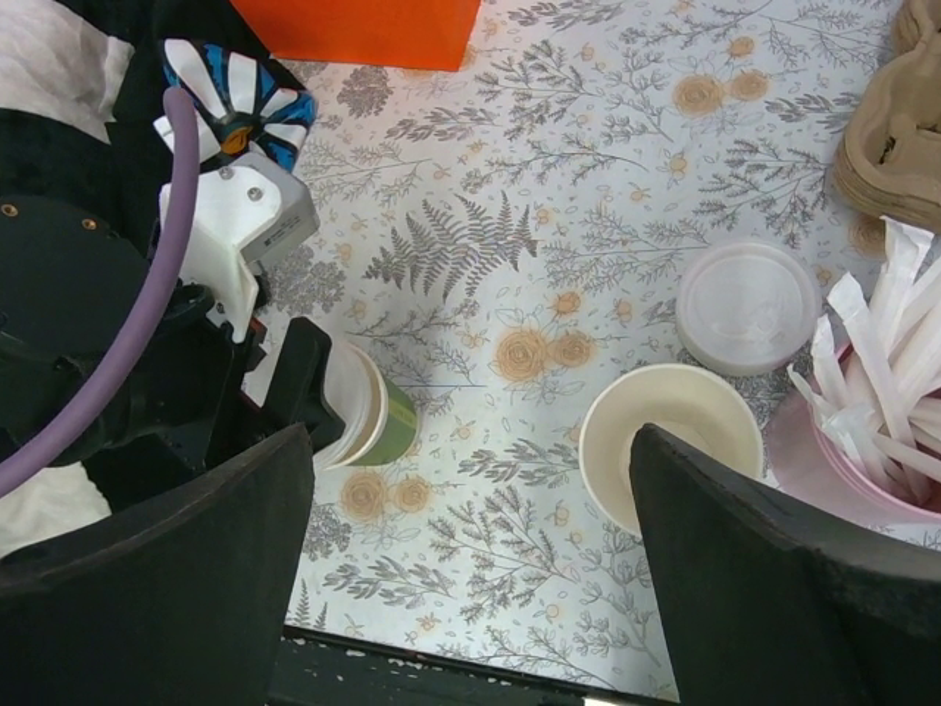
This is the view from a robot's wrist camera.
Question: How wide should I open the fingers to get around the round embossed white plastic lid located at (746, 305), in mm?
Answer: 92 mm

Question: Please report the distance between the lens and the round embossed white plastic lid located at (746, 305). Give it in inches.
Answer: Somewhere near 17.2 in.

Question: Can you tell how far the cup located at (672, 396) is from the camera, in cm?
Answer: Depth: 32.6 cm.

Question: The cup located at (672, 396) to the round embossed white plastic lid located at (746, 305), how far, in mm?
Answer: Close to 151 mm.

